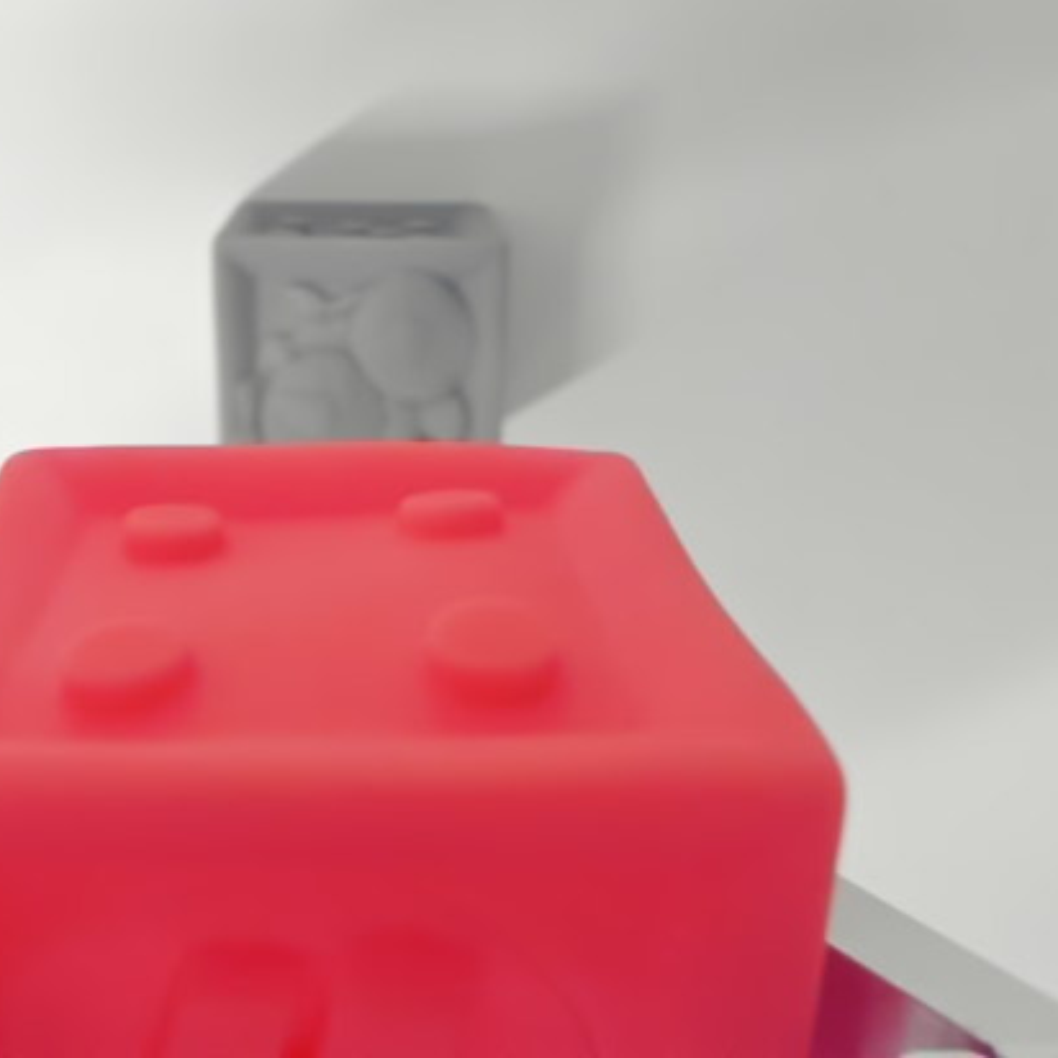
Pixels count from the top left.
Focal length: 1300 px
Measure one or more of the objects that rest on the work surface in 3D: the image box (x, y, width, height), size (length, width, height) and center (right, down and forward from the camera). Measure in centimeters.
1. gray block: [216, 200, 292, 242], [5.2, 4.0, 5.1], [-3.4, -4.5, 25.8] cm

